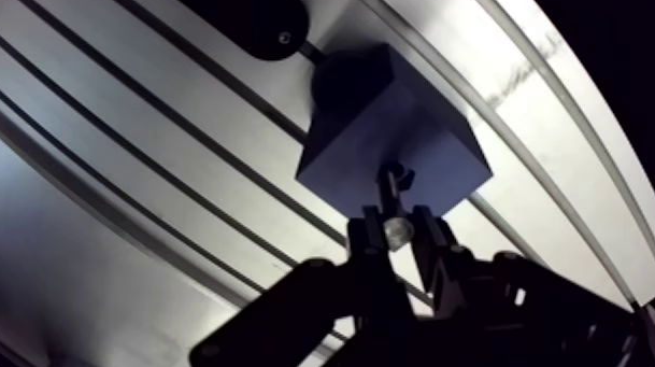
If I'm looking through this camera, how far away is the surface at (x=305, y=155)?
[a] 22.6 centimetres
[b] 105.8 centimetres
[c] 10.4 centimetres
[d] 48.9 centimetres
a
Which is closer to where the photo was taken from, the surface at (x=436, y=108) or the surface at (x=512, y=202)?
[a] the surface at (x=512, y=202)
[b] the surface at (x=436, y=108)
b
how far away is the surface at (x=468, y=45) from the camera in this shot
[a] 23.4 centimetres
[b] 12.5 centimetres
a
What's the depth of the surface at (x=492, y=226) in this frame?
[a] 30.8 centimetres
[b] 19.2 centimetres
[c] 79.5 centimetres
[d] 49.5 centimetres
a
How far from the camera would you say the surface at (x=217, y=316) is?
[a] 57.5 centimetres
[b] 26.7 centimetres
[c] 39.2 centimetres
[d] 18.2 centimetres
c
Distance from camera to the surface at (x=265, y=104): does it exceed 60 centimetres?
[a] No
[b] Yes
a
